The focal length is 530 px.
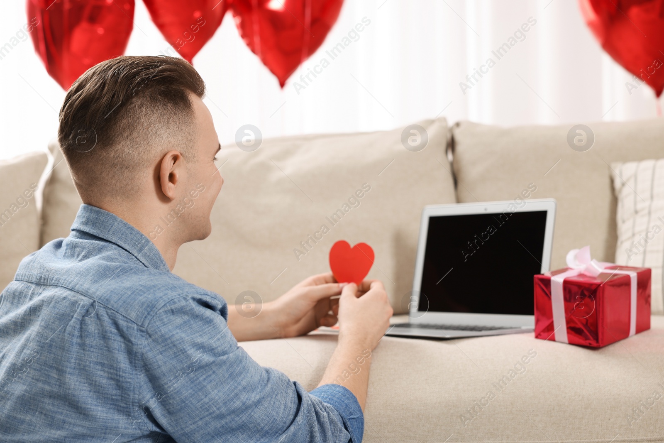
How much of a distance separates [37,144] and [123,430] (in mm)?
1890

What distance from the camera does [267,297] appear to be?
53.8 inches

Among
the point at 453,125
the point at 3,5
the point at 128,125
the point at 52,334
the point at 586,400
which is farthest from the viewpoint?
the point at 3,5

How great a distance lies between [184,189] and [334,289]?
0.45m

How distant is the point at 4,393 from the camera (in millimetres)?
560

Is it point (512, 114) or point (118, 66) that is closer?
point (118, 66)

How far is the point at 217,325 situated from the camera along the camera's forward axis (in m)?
0.59

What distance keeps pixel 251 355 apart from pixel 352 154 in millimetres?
698

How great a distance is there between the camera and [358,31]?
2.20 m

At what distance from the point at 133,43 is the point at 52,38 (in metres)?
0.36

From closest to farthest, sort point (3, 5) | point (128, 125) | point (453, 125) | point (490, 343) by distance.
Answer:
point (128, 125) < point (490, 343) < point (453, 125) < point (3, 5)

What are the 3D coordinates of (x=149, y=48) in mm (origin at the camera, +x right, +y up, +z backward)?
(-734, 693, -2119)

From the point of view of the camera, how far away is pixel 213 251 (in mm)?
1400

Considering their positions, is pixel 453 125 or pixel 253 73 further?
pixel 253 73

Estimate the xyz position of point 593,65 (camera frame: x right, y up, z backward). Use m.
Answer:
(1.09, 0.65, -2.20)

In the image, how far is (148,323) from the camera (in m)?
0.54

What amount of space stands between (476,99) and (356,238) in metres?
1.13

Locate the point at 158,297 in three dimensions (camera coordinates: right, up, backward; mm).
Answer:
(-181, -79, -552)

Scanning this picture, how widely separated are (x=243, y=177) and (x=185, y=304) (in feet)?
3.07

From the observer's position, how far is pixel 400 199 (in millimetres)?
1434

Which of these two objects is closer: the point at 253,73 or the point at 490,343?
the point at 490,343

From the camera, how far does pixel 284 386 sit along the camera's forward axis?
63cm

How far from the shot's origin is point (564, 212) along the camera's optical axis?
1398 millimetres
